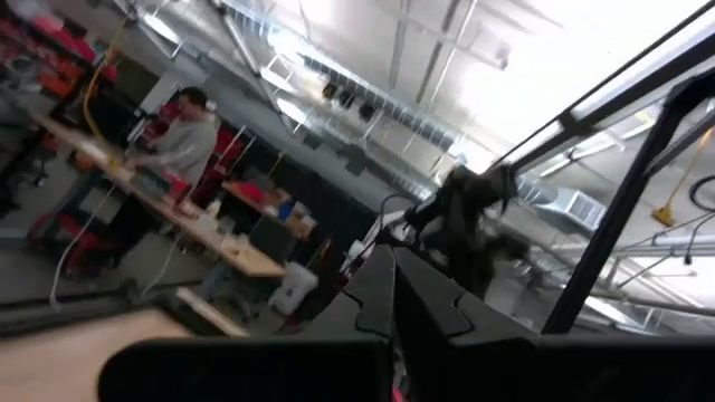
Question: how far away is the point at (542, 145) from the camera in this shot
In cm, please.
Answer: Close to 239.3 centimeters.

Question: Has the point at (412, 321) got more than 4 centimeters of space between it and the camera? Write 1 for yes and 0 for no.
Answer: 1

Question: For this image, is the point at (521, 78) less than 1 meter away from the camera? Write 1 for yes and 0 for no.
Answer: 0

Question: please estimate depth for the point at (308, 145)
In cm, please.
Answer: 531.7 centimeters.

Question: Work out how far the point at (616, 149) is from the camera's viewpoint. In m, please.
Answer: Roughly 3.163 meters from the viewpoint.

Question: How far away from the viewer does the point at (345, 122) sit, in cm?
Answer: I'd estimate 520.0 centimeters.

